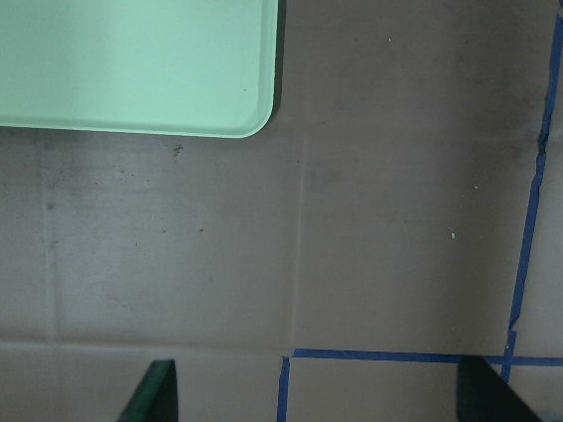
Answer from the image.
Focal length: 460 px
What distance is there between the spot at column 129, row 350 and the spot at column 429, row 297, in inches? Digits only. 12.6
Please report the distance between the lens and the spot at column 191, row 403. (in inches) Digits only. 19.8
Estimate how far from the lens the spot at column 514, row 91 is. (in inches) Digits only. 17.1
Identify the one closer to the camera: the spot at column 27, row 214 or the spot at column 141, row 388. spot at column 141, row 388
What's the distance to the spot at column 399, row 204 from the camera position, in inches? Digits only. 18.0
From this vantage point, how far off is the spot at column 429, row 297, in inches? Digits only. 18.9
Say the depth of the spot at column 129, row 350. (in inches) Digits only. 19.2
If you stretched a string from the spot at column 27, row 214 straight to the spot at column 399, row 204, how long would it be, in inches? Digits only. 14.5
